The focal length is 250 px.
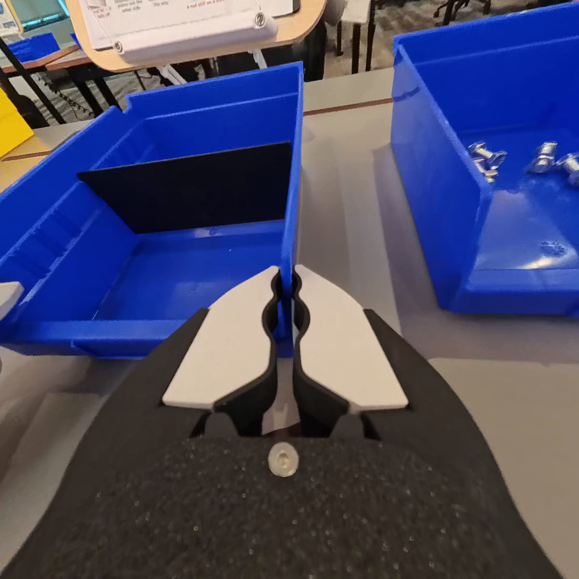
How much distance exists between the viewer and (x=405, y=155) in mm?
254

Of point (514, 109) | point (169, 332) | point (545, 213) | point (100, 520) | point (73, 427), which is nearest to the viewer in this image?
point (100, 520)

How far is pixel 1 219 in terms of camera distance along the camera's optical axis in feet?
0.57

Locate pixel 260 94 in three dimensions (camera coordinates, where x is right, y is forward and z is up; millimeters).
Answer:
(-33, 280, 222)

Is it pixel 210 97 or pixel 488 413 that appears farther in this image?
pixel 210 97

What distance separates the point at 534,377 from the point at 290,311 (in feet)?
0.50

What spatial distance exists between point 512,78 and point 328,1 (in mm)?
1524

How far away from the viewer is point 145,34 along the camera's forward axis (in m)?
0.31

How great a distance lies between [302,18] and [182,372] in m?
0.41

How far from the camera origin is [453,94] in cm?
28.9

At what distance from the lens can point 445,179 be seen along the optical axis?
14.7cm

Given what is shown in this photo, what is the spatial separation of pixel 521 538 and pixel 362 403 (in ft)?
0.11

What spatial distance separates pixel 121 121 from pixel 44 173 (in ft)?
0.41

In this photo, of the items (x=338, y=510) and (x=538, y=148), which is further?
(x=538, y=148)

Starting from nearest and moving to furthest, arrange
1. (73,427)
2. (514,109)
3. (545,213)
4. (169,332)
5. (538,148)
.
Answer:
(169,332) < (73,427) < (545,213) < (538,148) < (514,109)

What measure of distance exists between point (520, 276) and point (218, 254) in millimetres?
227

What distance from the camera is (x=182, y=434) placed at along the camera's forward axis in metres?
0.06

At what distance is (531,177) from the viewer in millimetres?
250

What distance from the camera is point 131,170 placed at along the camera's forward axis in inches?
8.57

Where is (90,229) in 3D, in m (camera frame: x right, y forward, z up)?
(-0.187, 0.230, 0.056)

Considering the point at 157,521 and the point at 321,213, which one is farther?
the point at 321,213

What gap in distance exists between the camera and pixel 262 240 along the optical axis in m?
0.25

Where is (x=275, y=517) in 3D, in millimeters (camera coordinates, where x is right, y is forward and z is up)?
(-2, 42, -38)
